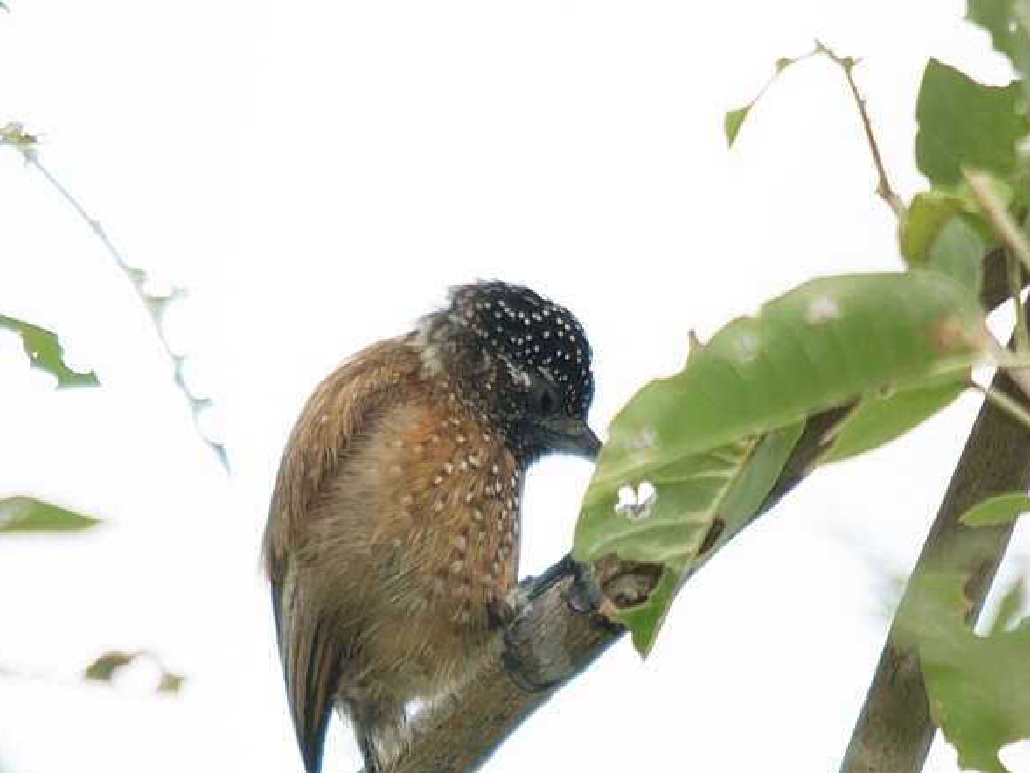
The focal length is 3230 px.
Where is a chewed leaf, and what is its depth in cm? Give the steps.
Pixel: (766, 415)
Endpoints: (574, 551), (952, 282)
Apparent span = sqrt((952 - 574)^2 + (551 - 282)^2) = 464 px
Real span ≈ 6.7 cm
Depth = focal length * real span / apparent span = 3230 * 6.7 / 464 = 46.6 cm
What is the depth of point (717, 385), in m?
0.46
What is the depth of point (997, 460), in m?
0.62
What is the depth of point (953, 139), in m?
0.49
